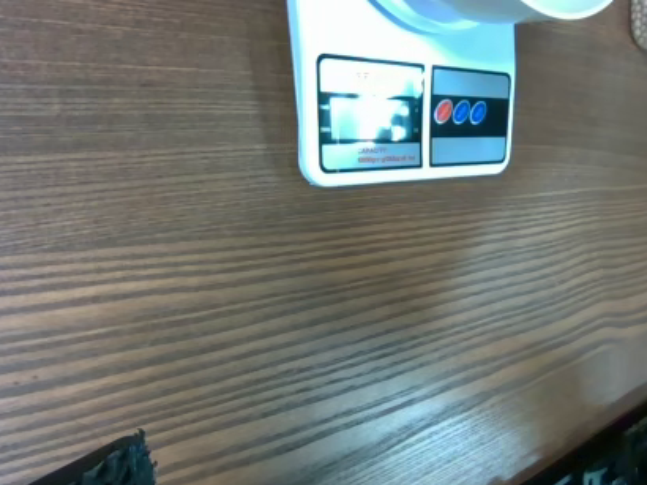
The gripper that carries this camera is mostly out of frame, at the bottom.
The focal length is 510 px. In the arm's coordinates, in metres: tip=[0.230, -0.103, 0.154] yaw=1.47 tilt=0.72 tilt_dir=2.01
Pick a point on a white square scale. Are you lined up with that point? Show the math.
White square scale: pixel (403, 89)
Spot straight below the gripper: (171, 325)
Gap right in the image: about 0.116 m
Gap up in the image: about 0.118 m
Image right, in the arm's axes = (cos(yaw), sin(yaw)) = (cos(1.47), sin(1.47)) = (0.101, 0.995)
Image up, in the arm's axes = (-sin(yaw), cos(yaw)) = (-0.995, 0.101)
Move = gap right * image right + gap up * image up = 0.116 * (0.101, 0.995) + 0.118 * (-0.995, 0.101) = (-0.106, 0.127) m
Goal = tip + move = (0.230, -0.103) + (-0.106, 0.127) = (0.124, 0.024) m
Distance to move = sqrt((-0.106)^2 + 0.127^2) = 0.165 m
Lined up (within 0.02 m)? 0.165 >= 0.02, so no
